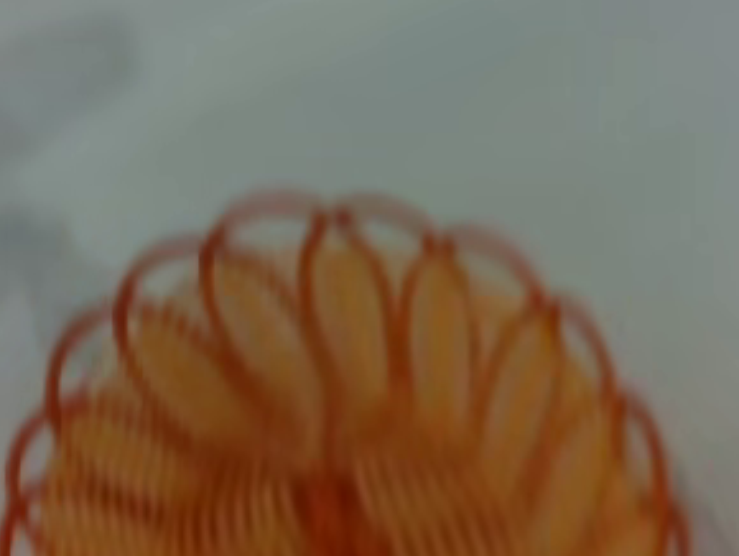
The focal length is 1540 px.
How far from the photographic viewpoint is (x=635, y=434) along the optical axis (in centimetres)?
39.6

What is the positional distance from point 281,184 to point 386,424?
0.423 ft

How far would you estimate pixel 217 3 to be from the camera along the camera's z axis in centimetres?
54.7

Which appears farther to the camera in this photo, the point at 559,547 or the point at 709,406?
the point at 709,406

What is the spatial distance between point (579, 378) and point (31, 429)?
153 mm

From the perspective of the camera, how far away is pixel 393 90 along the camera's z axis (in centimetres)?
50.1

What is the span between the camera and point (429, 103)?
49.5 centimetres

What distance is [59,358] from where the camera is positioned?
0.416m

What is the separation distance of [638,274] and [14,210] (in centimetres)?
19.8

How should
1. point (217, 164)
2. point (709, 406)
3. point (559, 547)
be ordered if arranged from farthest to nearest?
point (217, 164), point (709, 406), point (559, 547)

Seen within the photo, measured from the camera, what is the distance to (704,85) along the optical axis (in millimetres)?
480

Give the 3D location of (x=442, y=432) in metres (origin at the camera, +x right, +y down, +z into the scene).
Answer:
(0.017, 0.037, 0.367)

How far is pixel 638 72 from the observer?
488mm

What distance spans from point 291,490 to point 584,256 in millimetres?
124

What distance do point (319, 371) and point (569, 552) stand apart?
0.083 m

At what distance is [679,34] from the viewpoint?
0.498 meters

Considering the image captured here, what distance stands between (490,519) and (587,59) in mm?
197

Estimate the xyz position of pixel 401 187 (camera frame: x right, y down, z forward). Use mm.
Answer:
(10, -28, 471)

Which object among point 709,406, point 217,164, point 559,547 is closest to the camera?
point 559,547

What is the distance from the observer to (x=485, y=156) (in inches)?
18.64

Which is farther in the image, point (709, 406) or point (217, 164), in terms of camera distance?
point (217, 164)

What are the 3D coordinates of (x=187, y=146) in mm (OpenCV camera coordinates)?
(-59, -42, 499)
